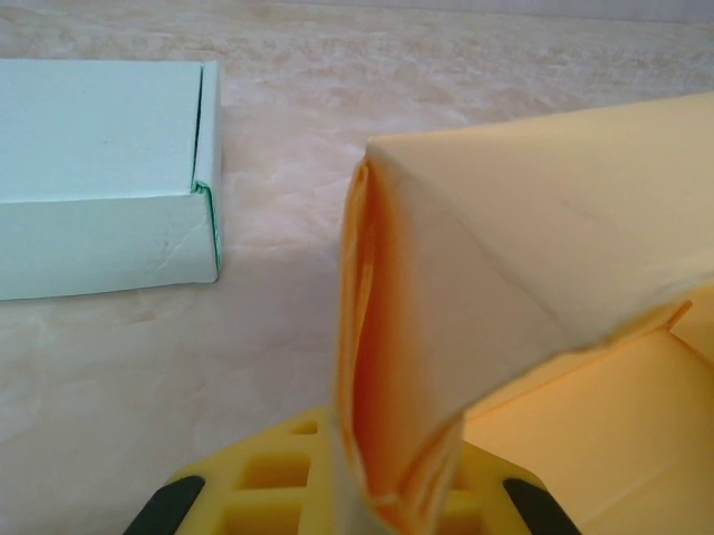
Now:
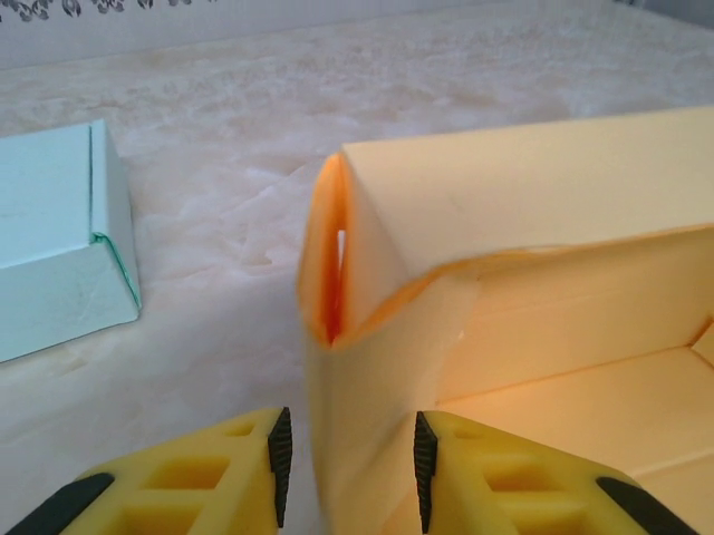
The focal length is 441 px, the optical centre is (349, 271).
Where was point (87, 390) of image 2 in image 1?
[152, 348]
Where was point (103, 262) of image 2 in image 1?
[198, 215]
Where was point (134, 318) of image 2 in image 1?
[212, 280]
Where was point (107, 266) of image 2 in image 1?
[201, 220]
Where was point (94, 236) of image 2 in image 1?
[195, 185]
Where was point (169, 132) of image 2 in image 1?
[269, 89]
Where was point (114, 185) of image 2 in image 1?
[217, 133]
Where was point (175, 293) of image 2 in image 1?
[257, 263]
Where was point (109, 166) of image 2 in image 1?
[216, 112]
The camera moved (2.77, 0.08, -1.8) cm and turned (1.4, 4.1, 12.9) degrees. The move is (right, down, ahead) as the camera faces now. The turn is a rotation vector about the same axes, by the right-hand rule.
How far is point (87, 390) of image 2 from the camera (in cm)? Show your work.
Match in image 1: (152, 348)
Lens distortion: small
Without the rotation = (152, 348) rotated by (-1.4, -4.1, -12.9) degrees = (136, 409)
Shift in x = 136 - 87 = 49 px
Pixels from centre = 136 - 349 = -213 px
Depth = (focal length × move right - pixels from centre × move ahead) / shift = (441 × 2.77 - (-213) × (-1.8)) / 49 = (1221.57 - 383.4) / 49 = 838.17 / 49 = 17.1 cm
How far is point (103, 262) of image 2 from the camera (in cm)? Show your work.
Match in image 1: (198, 215)
Lens distortion: small
Without the rotation = (198, 215) rotated by (-1.4, -4.1, -12.9) degrees = (155, 264)
Shift in x = 155 - 103 = 52 px
Pixels from centre = 155 - 349 = -194 px
Depth = (focal length × move right - pixels from centre × move ahead) / shift = (441 × 2.77 - (-194) × (-1.8)) / 52 = (1221.57 - 349.2) / 52 = 872.37 / 52 = 16.8 cm
